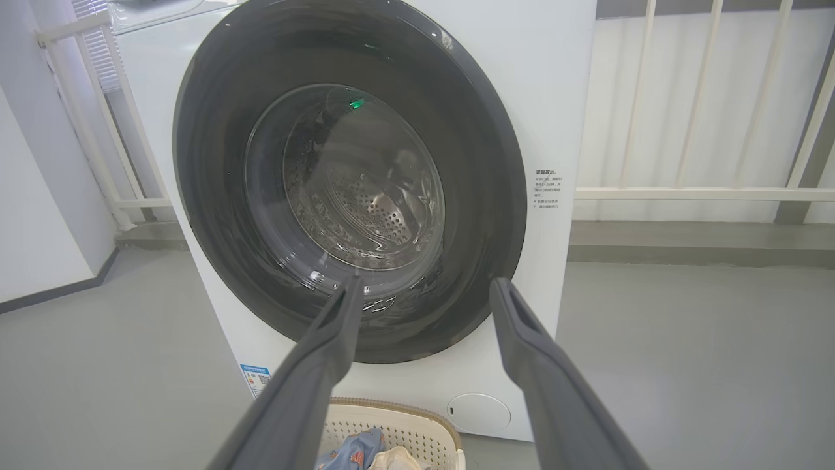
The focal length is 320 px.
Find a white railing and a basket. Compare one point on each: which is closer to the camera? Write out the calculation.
White railing: at (96, 21), depth ≈ 114.8 cm
Basket: at (415, 429), depth ≈ 46.9 cm
Compare the depths: 46.9 < 114.8
Closer: basket
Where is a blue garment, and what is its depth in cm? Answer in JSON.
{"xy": [355, 451], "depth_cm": 40.9}
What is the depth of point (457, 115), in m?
0.307
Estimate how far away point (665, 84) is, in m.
0.954
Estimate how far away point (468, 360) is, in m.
0.470
